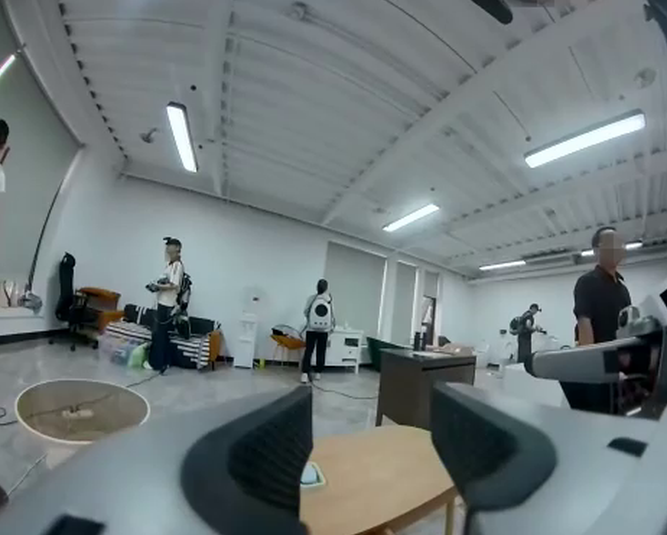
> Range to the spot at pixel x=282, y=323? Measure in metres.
3.739 metres
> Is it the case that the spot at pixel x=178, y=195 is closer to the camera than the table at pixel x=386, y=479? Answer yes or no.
No
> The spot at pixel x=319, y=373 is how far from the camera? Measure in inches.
124.1 inches
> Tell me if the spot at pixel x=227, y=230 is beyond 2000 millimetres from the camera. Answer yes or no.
Yes
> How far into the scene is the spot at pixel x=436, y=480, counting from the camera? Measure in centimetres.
46.8 centimetres
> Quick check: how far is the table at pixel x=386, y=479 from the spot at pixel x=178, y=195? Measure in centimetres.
443.2 centimetres
